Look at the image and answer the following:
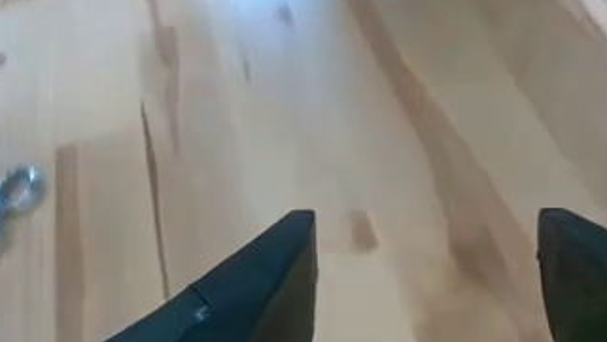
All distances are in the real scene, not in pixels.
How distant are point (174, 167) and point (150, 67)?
0.072 meters

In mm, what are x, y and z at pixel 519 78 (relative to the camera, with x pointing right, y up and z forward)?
(104, 45, 284)

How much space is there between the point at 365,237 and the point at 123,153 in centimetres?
12.7

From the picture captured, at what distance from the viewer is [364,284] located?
0.793 ft

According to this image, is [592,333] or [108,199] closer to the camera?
[592,333]

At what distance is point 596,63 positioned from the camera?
0.279m

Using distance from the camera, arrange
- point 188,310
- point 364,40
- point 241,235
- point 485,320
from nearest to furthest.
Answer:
point 188,310 < point 485,320 < point 241,235 < point 364,40

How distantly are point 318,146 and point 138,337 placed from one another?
220 millimetres

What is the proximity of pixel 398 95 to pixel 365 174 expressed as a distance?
4.8cm

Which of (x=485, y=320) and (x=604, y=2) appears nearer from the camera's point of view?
(x=485, y=320)

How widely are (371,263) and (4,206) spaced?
0.167 m

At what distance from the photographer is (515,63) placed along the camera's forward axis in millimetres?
289

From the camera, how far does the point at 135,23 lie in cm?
36.3

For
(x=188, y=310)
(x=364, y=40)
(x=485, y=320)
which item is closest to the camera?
(x=188, y=310)

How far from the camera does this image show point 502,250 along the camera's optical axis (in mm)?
237

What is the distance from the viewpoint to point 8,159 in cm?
32.0

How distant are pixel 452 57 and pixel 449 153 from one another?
6.0cm

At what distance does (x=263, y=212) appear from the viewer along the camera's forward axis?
0.271 metres

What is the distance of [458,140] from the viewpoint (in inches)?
10.66

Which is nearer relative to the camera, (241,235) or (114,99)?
(241,235)

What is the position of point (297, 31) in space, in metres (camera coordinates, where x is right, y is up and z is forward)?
(-0.002, 0.076, 0.333)

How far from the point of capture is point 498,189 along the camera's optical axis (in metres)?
0.252

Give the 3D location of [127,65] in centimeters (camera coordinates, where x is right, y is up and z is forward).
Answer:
(-9.3, 5.7, 34.4)
